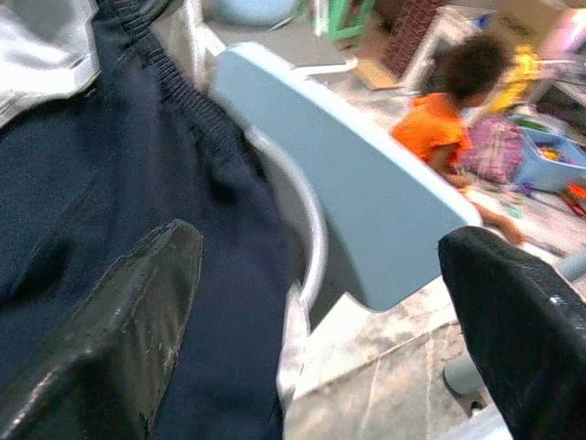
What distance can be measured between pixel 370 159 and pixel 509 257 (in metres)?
0.319

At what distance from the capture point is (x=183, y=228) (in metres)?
0.094

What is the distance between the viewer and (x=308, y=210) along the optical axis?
37.5 centimetres

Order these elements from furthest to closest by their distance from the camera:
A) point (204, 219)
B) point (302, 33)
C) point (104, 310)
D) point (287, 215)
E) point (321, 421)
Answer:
point (302, 33)
point (321, 421)
point (287, 215)
point (204, 219)
point (104, 310)

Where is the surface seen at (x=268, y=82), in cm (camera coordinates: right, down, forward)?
(-2.8, -15.8, 43.6)

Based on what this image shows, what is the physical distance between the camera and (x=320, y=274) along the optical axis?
33.2 centimetres

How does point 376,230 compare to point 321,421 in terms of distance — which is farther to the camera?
point 321,421

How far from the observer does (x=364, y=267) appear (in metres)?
0.437

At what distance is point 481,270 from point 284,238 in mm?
243

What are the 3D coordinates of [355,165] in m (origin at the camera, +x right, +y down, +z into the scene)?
(0.068, -0.055, 0.399)

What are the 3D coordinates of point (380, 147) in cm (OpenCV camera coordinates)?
(8.9, -7.0, 37.5)

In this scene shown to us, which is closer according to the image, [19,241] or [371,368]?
[19,241]

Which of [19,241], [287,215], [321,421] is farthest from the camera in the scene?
[321,421]

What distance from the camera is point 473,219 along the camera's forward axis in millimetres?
344

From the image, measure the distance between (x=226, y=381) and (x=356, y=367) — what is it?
2.559ft

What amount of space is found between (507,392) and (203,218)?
0.244 m

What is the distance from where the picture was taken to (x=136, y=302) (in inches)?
2.55

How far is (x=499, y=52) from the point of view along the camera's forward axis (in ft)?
3.588

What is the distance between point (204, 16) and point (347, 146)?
0.806 metres

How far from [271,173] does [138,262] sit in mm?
343

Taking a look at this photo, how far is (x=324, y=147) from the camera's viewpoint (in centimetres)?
41.6

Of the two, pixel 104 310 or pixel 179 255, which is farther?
pixel 179 255

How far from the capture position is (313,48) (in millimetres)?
1041
